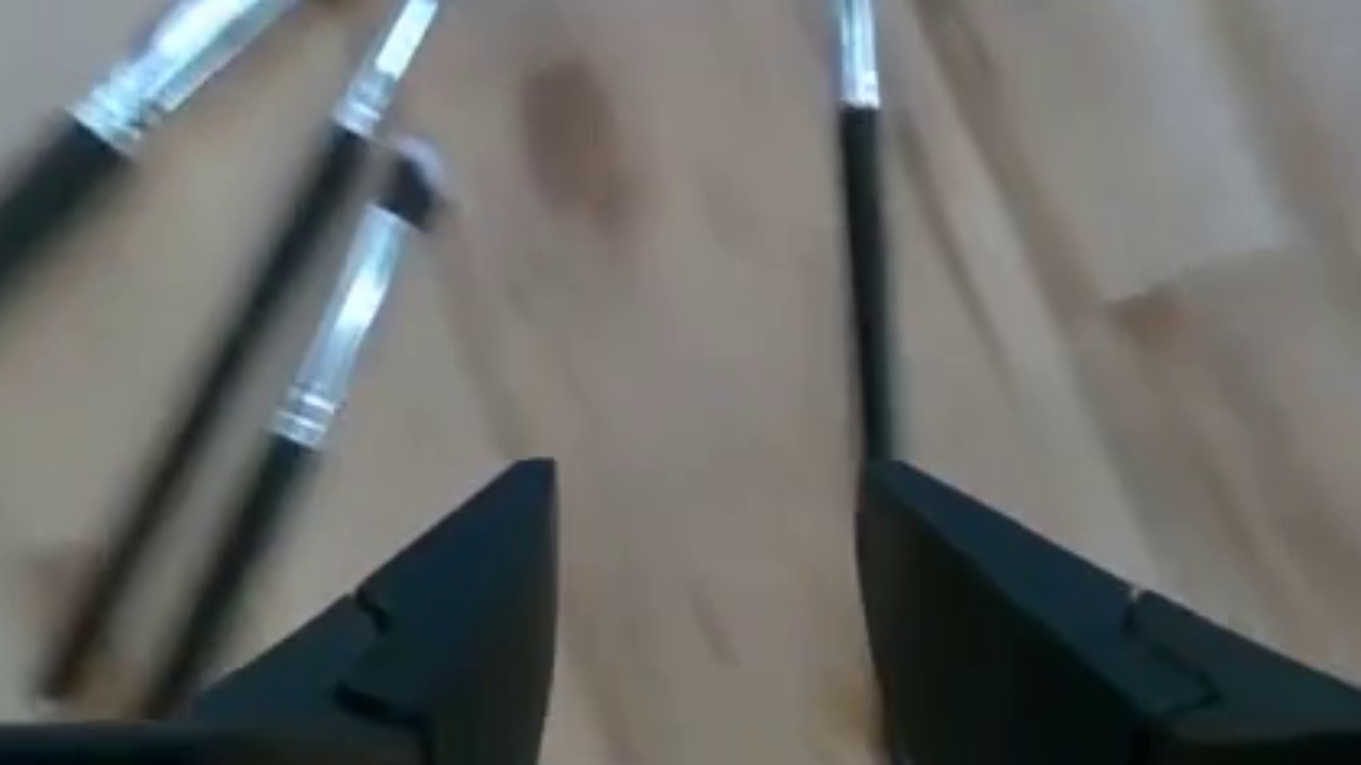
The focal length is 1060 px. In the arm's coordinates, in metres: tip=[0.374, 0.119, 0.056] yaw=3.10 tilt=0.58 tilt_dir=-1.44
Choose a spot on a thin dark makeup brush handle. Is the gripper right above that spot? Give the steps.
Thin dark makeup brush handle: at (328, 176)
Going straight down, the gripper lands at: (732, 514)
Gap right in the picture ≈ -0.069 m
Gap up in the picture ≈ 0.057 m
Picture right, in the arm's axes = (cos(yaw), sin(yaw)) = (cos(3.10), sin(3.10)) = (-0.999, 0.042)
Picture up, in the arm's axes = (-sin(yaw), cos(yaw)) = (-0.042, -0.999)
Move = gap right · picture right + gap up · picture up = -0.069 · (-0.999, 0.042) + 0.057 · (-0.042, -0.999) = (0.067, -0.060) m
New position = tip + move = (0.374, 0.119) + (0.067, -0.060) = (0.441, 0.059) m
Distance to move = √(0.067² + (-0.060)²) = 0.090 m
Lined up (within 0.02 m)? 0.090 ≥ 0.02, so no
